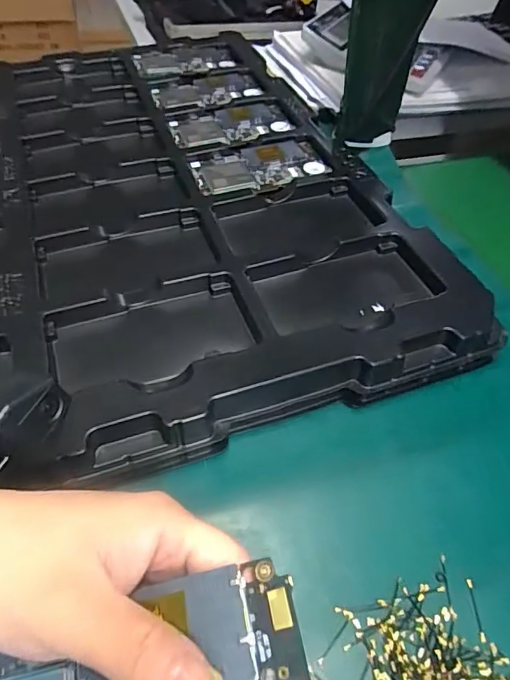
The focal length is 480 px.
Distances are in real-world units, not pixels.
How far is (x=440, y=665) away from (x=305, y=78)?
2.023ft

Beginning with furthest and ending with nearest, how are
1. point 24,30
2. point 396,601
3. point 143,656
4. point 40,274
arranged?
point 24,30, point 40,274, point 396,601, point 143,656

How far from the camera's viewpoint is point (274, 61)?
635 mm

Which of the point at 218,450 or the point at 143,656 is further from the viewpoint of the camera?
the point at 218,450

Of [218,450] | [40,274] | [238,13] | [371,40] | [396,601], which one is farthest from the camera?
[238,13]

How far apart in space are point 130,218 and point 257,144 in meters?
0.162

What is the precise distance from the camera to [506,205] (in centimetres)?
50.2

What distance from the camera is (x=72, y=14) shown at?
1.555 metres

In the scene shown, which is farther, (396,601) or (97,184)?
(97,184)

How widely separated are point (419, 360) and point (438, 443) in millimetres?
54

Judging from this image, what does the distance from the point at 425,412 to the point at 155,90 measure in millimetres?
462

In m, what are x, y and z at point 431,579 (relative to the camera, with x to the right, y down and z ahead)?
(0.091, 0.123, 0.255)

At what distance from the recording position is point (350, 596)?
0.249 metres

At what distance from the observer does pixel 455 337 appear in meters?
0.318

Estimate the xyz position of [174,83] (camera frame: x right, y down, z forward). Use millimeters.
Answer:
(-95, -302, 554)

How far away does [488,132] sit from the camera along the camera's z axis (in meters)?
0.648

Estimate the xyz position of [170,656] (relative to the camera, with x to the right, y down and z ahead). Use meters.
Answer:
(-0.025, 0.092, 0.144)

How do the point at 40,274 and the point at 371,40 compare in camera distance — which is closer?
the point at 40,274

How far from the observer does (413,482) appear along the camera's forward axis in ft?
0.946

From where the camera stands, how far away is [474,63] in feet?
2.036

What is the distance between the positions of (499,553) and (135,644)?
205 mm

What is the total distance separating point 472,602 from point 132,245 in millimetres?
331

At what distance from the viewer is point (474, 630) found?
241 mm
